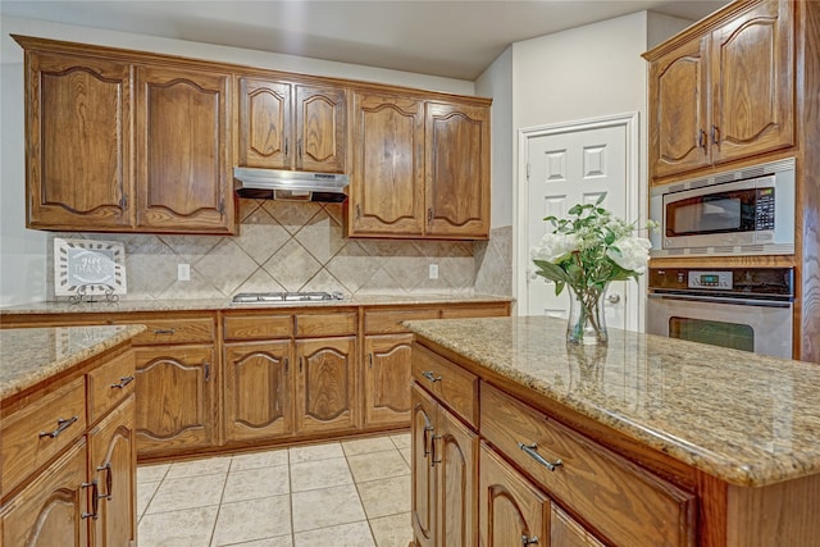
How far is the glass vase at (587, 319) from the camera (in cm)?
121.8
